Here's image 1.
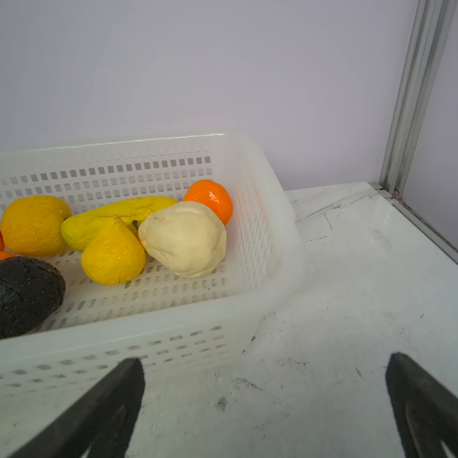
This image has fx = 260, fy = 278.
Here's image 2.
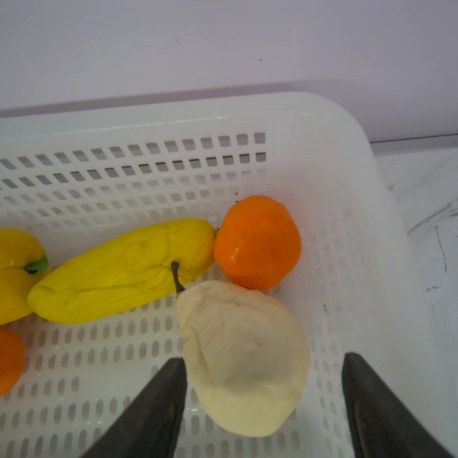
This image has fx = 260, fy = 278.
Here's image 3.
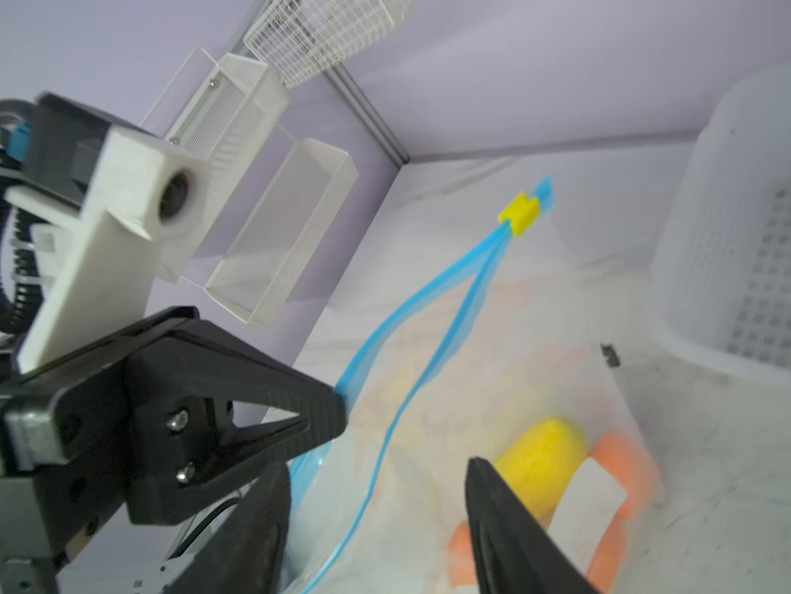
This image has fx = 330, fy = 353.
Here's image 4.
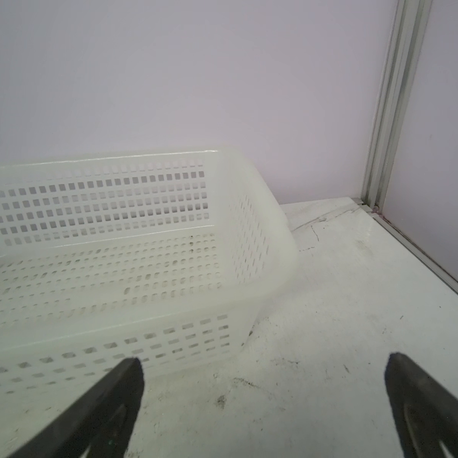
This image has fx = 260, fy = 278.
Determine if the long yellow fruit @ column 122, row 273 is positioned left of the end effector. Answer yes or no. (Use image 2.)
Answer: Yes
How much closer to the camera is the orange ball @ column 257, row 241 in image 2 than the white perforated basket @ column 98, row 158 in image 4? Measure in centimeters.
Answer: 15.1
